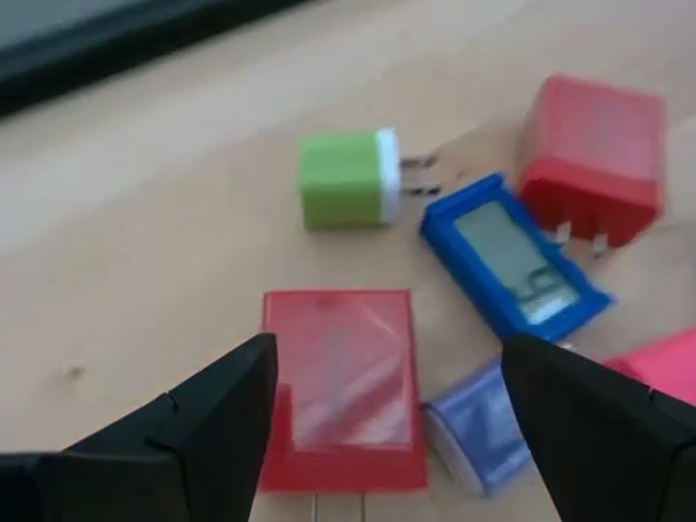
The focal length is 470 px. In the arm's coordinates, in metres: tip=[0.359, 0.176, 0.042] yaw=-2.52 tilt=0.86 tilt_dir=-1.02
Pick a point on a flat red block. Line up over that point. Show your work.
Flat red block: at (341, 384)
Going straight down, the gripper lands at: (375, 375)
Error right in the image ≈ -0.009 m
Error up in the image ≈ -0.002 m
Image right, in the arm's axes = (cos(yaw), sin(yaw)) = (cos(-2.52), sin(-2.52)) = (-0.813, -0.582)
Image up, in the arm's axes = (-sin(yaw), cos(yaw)) = (0.582, -0.813)
Move = error right * image right + error up * image up = -0.009 * (-0.813, -0.582) + (-0.002) * (0.582, -0.813) = (0.006, 0.007) m
Target = tip + move = (0.359, 0.176) + (0.006, 0.007) = (0.365, 0.183) m
Distance to move = sqrt(0.006^2 + 0.007^2) = 0.009 m
Lined up already (within 0.02 m)? 0.009 < 0.02, so yes
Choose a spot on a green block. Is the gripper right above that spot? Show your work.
Green block: at (348, 183)
Going straight down, the gripper lands at: (375, 375)
Error right in the image ≈ -0.007 m
Error up in the image ≈ 0.065 m
Image right, in the arm's axes = (cos(yaw), sin(yaw)) = (cos(-2.52), sin(-2.52)) = (-0.813, -0.582)
Image up, in the arm's axes = (-sin(yaw), cos(yaw)) = (0.582, -0.813)
Move = error right * image right + error up * image up = -0.007 * (-0.813, -0.582) + 0.065 * (0.582, -0.813) = (0.044, -0.049) m
Target = tip + move = (0.359, 0.176) + (0.044, -0.049) = (0.403, 0.127) m
Distance to move = sqrt(0.044^2 + (-0.049)^2) = 0.066 m
Lined up (within 0.02 m)? 0.066 >= 0.02, so no
